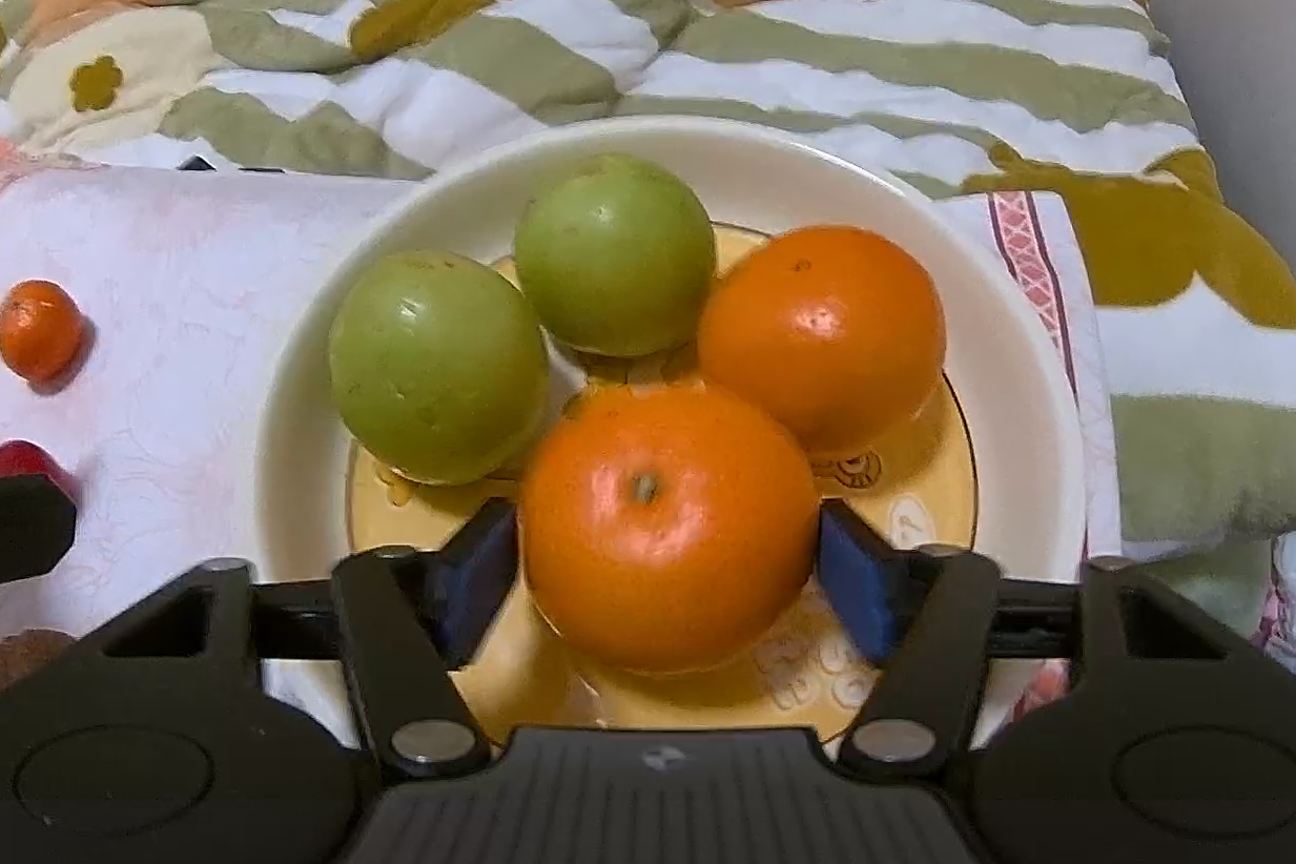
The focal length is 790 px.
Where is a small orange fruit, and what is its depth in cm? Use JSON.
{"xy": [39, 324], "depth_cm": 20.8}
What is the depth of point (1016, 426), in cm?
18.2
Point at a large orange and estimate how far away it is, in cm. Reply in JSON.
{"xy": [670, 509], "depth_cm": 12.0}
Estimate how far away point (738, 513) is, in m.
0.120
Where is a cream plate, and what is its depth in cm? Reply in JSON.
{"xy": [996, 452], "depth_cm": 18.6}
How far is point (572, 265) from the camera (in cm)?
19.2
